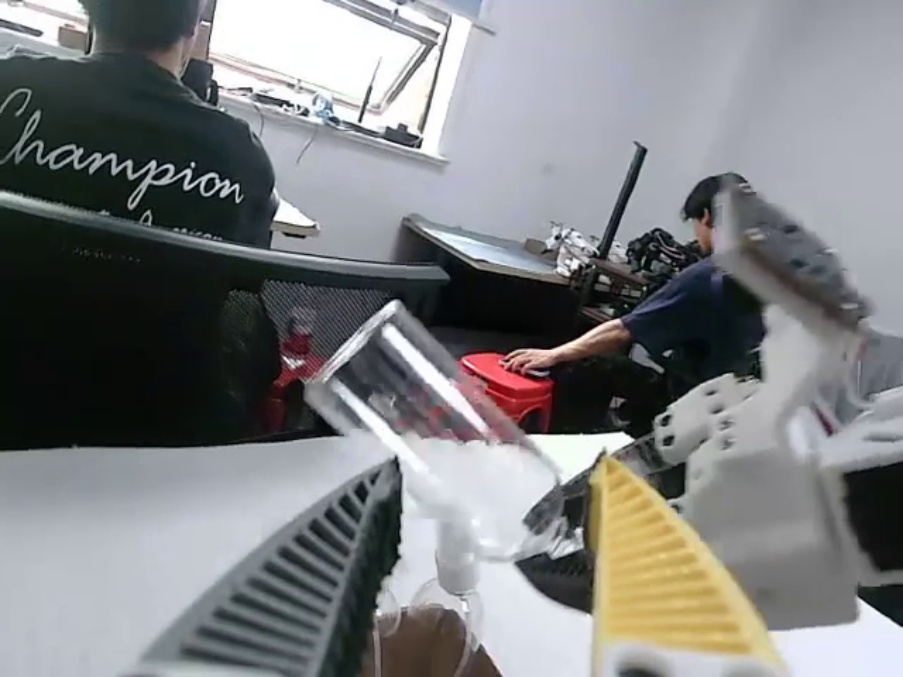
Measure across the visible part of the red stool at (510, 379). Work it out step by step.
Physical span ~ 28.0 cm
Edges: (482, 354), (550, 416)
Apparent span = sqrt((550 - 482)**2 + (416 - 354)**2) = 92 px
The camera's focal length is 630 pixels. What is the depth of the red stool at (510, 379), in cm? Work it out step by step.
Depth = focal length * physical span / apparent span = 630 * 28.0 / 92 = 191.7 cm
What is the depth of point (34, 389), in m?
0.571
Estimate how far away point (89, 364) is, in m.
0.571
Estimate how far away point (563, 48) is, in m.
2.626
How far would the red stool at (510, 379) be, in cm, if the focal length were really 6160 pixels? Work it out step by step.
Depth = focal length * physical span / apparent span = 6160 * 28.0 / 92 = 1874.8 cm
